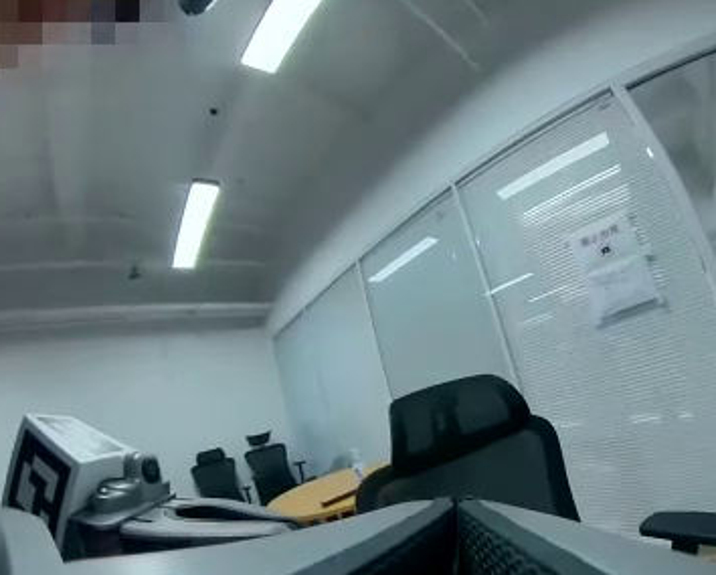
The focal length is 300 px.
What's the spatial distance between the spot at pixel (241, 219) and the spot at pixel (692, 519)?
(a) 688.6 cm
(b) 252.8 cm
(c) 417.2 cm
c
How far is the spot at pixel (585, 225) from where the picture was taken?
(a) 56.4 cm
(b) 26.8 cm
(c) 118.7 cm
c
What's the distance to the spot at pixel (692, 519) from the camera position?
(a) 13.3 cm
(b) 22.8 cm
b
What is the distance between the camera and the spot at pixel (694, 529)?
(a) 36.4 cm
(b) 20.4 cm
b
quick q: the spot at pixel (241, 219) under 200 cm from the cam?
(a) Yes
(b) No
b
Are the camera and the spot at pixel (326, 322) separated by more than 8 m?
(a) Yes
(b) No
b
